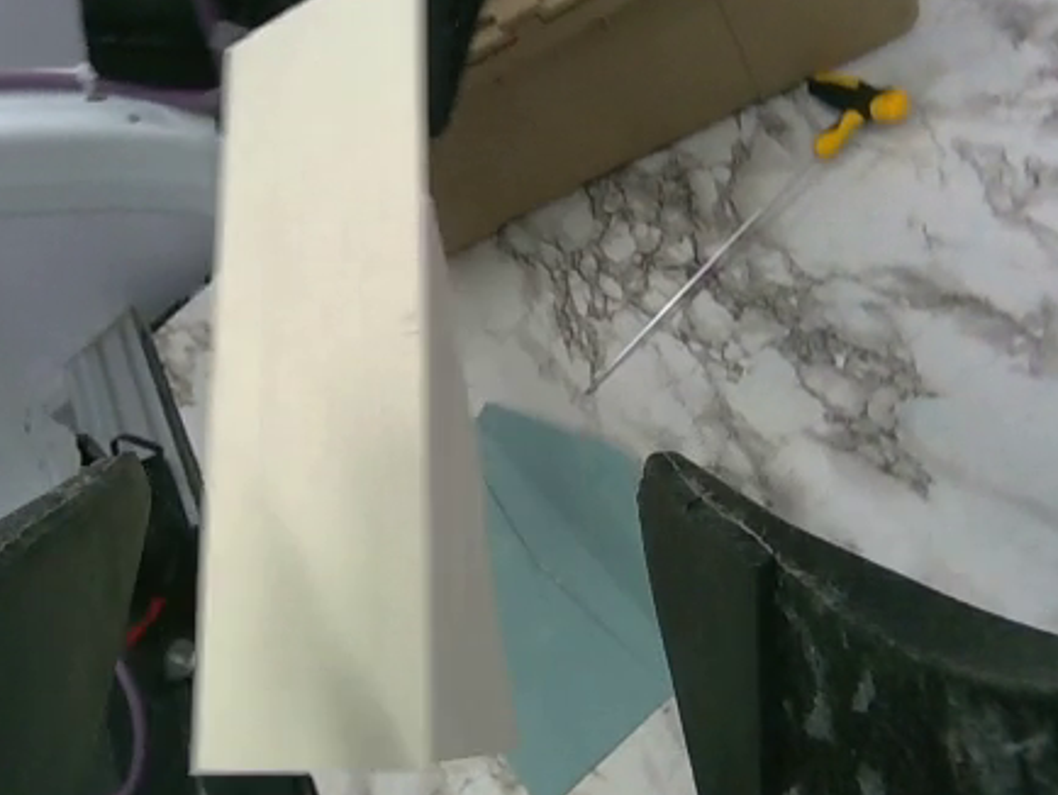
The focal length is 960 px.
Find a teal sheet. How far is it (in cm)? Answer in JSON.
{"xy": [578, 596], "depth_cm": 55.0}
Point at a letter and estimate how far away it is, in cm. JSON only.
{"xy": [335, 388], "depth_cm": 21.2}
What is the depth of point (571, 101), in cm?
61.1
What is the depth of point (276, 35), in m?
0.258
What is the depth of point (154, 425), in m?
0.836
